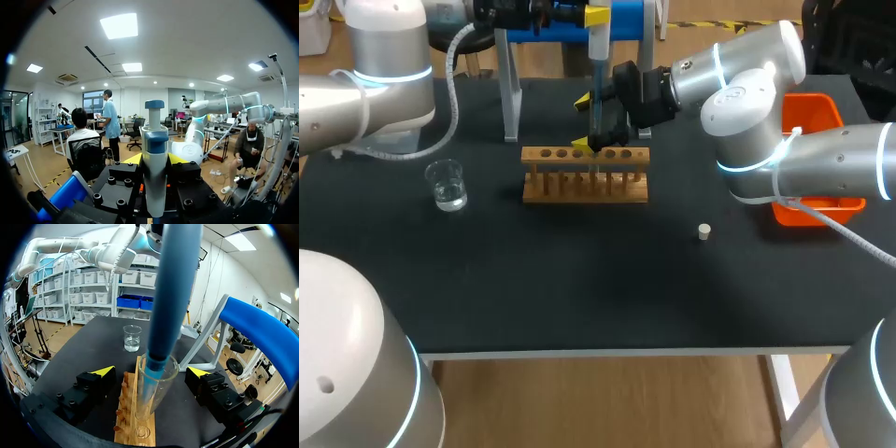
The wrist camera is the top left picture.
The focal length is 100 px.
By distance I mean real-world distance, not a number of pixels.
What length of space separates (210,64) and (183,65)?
91.1 cm

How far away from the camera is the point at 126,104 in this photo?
503.5cm

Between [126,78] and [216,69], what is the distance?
3425mm

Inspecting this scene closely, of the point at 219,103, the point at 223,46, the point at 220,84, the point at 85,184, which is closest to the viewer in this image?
the point at 85,184

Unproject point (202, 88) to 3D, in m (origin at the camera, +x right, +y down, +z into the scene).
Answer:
(2.870, -1.666, 5.187)

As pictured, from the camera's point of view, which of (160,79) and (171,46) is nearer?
(171,46)

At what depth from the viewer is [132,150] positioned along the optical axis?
298.3 centimetres

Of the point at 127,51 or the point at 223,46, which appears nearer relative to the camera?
the point at 223,46

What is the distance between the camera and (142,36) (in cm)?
143.8

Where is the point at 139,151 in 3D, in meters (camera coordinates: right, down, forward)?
(-0.440, 1.069, 2.898)

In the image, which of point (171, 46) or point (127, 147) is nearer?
point (171, 46)

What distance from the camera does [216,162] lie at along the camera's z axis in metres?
1.846

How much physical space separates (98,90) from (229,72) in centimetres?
658.8

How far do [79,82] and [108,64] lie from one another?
207.6 cm

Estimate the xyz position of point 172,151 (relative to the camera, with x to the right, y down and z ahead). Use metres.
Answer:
(0.061, 0.113, 0.305)

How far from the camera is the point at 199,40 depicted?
1448 mm

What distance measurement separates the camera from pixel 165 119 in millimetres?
4963

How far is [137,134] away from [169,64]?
241.5 centimetres

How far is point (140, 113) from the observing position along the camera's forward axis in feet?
17.285

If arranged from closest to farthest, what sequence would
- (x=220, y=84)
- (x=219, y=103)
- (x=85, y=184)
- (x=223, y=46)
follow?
(x=85, y=184), (x=219, y=103), (x=223, y=46), (x=220, y=84)

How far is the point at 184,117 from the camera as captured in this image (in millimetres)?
5374

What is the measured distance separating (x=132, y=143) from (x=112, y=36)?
11.063 ft

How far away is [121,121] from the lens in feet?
13.428
